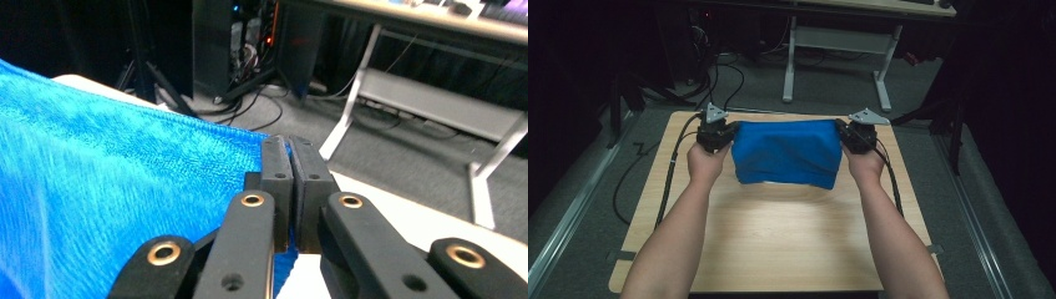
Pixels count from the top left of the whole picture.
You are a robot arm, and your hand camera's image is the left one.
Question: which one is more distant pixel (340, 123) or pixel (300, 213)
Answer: The more distant is pixel (340, 123).

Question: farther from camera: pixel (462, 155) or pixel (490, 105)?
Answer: I'd go with pixel (462, 155).

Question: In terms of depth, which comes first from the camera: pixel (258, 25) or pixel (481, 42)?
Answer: Pixel (481, 42) is closer.

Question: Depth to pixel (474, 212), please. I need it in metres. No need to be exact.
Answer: The depth is 1.2 m.

